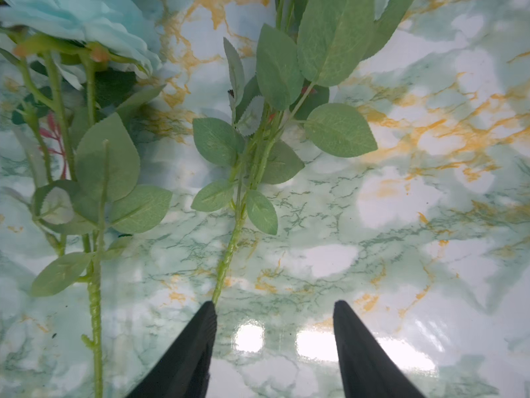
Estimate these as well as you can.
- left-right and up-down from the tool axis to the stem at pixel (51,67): left: 131 millimetres / up: 88 millimetres
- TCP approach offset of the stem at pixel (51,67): 86 millimetres
